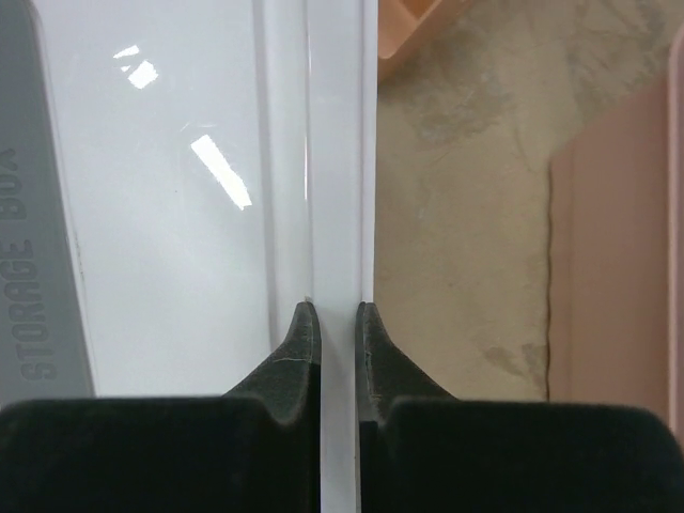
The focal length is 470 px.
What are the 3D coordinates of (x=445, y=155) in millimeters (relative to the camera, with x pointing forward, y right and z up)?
(328, 73, 71)

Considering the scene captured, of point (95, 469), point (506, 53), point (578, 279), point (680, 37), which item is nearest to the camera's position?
point (95, 469)

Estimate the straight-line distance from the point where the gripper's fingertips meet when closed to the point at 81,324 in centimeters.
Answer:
8.4

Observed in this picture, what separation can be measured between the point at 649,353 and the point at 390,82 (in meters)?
0.23

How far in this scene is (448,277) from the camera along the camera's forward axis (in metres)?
0.32

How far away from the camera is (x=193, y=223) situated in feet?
0.47

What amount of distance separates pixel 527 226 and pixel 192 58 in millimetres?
269

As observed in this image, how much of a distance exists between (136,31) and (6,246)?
7.7 cm

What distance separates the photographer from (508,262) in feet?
1.08

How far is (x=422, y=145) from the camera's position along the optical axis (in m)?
0.33

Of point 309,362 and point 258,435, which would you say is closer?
point 258,435

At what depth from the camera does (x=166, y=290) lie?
0.486ft

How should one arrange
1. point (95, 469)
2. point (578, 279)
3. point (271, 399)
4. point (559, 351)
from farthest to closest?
point (559, 351) → point (578, 279) → point (271, 399) → point (95, 469)

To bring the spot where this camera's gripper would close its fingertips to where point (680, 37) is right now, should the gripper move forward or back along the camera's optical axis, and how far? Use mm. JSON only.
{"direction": "forward", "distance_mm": 49}

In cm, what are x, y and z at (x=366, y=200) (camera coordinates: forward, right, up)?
(14.6, 0.7, 1.7)

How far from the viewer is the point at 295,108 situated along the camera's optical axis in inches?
5.48

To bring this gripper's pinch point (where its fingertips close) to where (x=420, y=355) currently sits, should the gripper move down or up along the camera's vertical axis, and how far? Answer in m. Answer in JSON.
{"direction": "down", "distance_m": 0.050}

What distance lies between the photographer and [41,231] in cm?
14.2

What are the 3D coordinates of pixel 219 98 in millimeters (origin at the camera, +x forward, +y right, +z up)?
(137, -36, 46)

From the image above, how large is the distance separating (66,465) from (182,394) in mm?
140

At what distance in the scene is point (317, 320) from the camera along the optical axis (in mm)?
126

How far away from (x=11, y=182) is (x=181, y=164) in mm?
51

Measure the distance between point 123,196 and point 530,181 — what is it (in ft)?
0.93

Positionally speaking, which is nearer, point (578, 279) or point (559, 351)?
point (578, 279)

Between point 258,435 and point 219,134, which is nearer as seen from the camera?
point 258,435

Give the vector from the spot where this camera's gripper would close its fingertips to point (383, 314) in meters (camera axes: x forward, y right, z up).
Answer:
(0.166, 0.029, -0.022)

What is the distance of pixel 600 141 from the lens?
0.888ft
